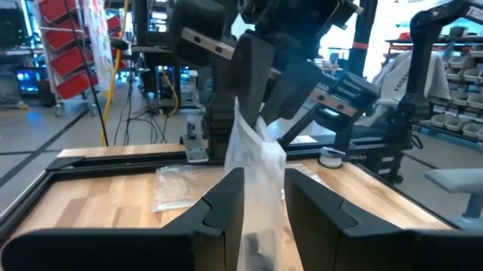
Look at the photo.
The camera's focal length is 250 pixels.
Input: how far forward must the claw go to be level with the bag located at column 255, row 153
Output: About 3.2 cm, forward only.
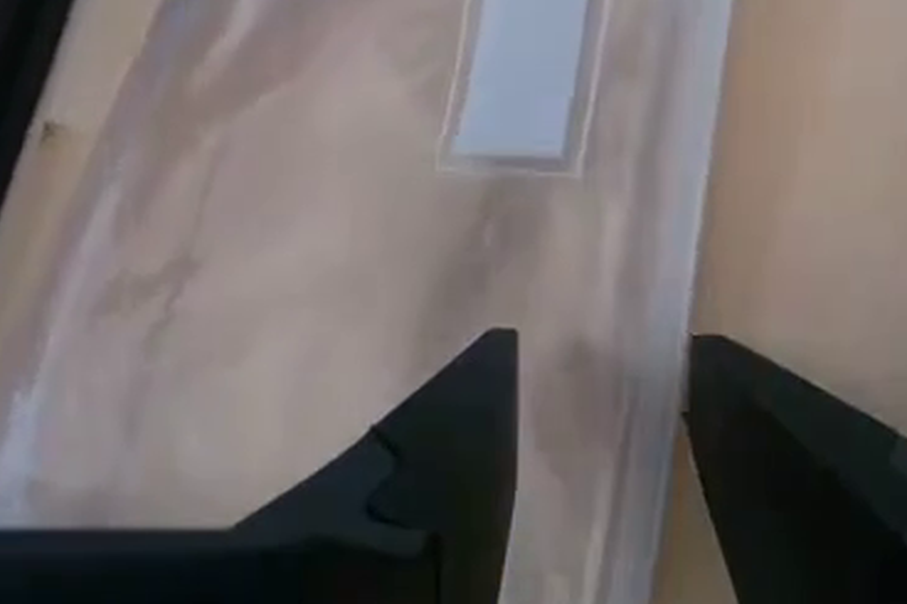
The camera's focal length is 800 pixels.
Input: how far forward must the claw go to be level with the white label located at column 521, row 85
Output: About 3.2 cm, forward only.
